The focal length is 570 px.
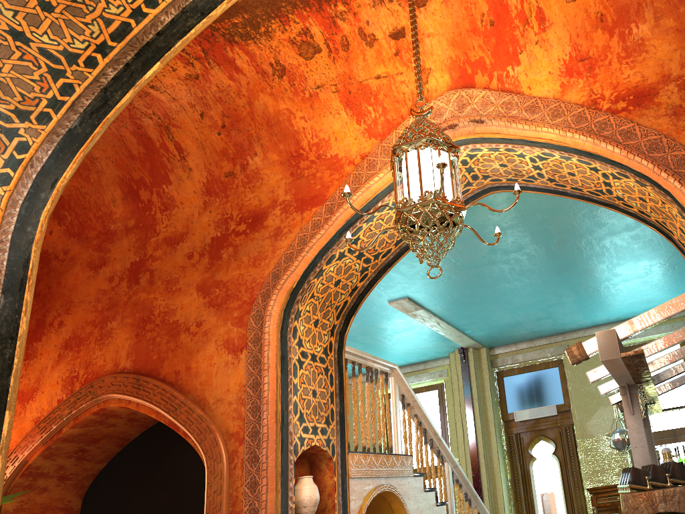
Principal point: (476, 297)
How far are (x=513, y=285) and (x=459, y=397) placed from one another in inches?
153

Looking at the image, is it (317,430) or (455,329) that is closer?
(317,430)

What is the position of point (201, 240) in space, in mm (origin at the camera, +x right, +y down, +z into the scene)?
(-2766, -567, 5645)

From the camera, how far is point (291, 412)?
5.03 m

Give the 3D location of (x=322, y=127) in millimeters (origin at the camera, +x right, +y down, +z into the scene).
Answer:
(-1482, -1570, 5254)

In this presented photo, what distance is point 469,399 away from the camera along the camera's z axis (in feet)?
38.9

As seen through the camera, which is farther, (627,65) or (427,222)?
(627,65)

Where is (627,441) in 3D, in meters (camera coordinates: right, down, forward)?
(2.18, 2.07, 8.24)

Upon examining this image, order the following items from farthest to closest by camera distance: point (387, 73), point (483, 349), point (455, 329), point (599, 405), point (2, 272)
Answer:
point (483, 349) > point (599, 405) > point (455, 329) > point (387, 73) > point (2, 272)

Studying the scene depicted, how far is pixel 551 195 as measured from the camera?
5812mm

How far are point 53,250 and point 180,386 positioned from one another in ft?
8.46

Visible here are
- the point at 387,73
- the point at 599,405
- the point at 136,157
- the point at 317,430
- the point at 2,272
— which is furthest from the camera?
the point at 599,405

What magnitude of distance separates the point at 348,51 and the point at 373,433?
4.03m

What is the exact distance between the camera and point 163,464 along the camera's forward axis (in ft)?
19.8

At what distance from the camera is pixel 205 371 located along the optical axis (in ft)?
17.0

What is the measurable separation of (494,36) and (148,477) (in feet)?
18.3

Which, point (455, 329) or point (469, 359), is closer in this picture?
point (455, 329)

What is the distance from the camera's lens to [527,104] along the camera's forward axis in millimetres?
4771

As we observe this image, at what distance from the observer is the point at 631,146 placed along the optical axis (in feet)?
14.5

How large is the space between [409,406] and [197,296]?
317cm

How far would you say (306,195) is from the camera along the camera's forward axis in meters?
5.37

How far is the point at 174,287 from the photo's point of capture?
18.4ft

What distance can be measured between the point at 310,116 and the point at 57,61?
2.42 metres
